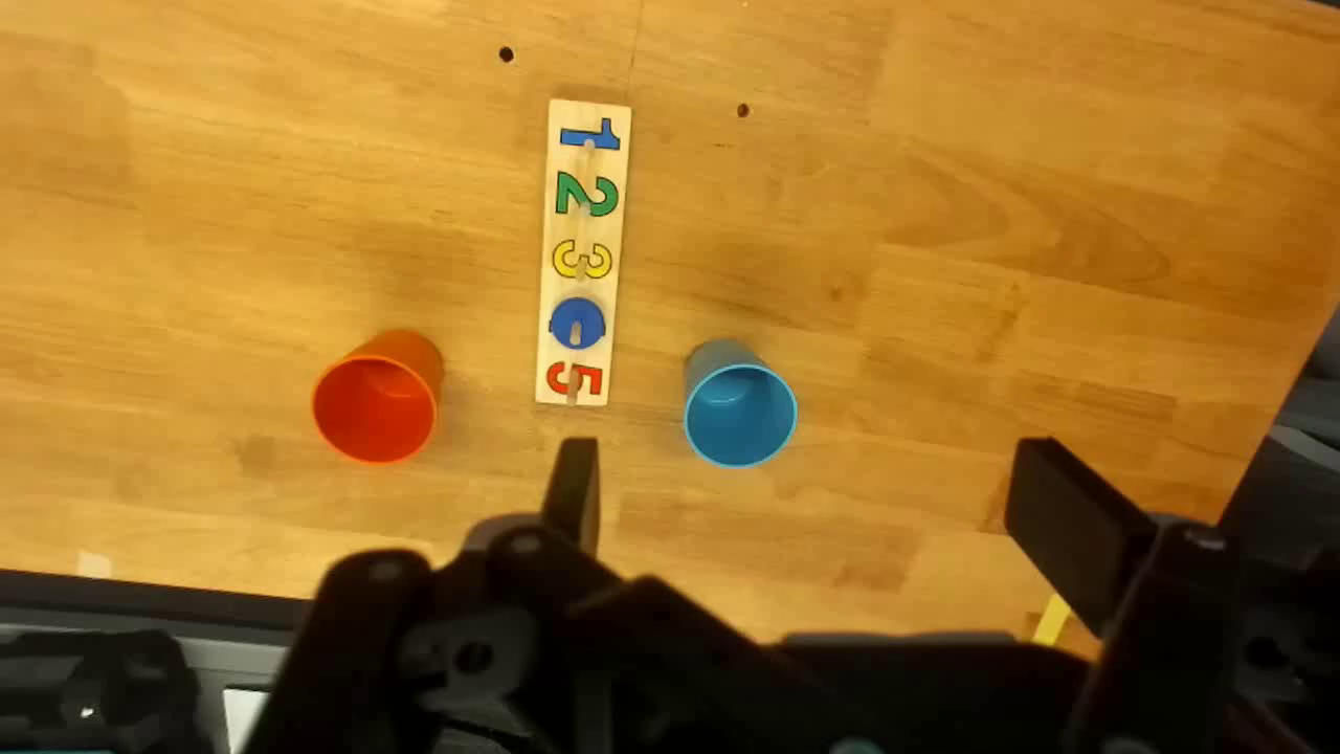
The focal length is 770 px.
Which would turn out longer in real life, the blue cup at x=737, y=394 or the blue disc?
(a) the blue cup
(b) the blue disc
(a)

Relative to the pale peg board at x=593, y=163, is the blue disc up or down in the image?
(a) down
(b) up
(a)

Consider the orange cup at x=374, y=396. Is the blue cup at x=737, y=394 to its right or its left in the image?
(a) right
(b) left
(a)

